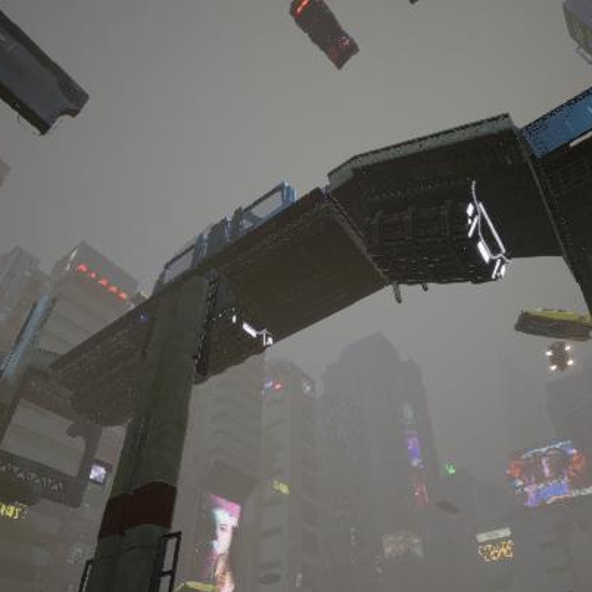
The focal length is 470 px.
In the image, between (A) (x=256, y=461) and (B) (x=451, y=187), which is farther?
(A) (x=256, y=461)

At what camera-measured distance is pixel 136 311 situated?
74.9ft

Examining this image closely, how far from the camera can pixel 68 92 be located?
18682 millimetres

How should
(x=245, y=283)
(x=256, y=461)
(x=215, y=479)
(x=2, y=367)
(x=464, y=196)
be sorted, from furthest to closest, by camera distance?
(x=256, y=461)
(x=215, y=479)
(x=2, y=367)
(x=245, y=283)
(x=464, y=196)

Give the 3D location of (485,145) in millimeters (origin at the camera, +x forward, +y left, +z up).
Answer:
(14030, -5482, 4236)

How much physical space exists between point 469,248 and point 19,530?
47.9 m

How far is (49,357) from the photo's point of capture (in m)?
28.3

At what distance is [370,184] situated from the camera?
17.6 metres

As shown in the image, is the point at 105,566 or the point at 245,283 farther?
the point at 245,283

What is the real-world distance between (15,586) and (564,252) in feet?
163

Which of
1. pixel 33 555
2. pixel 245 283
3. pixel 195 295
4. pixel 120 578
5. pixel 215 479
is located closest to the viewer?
pixel 120 578

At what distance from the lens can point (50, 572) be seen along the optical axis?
143 feet

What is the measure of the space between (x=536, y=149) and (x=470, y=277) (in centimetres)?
442

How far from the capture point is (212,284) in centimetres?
1890

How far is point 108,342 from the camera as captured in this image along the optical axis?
23869 millimetres

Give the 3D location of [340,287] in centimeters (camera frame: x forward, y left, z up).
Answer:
(2065, -199, 22)

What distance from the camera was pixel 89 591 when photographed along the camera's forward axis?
1080 centimetres

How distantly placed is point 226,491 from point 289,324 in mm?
53021

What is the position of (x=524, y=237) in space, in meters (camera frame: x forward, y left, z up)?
(15.95, -7.74, 1.86)

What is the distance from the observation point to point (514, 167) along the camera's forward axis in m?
13.9

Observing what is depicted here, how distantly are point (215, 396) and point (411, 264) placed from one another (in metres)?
62.0

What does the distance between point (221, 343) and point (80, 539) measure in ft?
130

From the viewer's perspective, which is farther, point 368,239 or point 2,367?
point 2,367
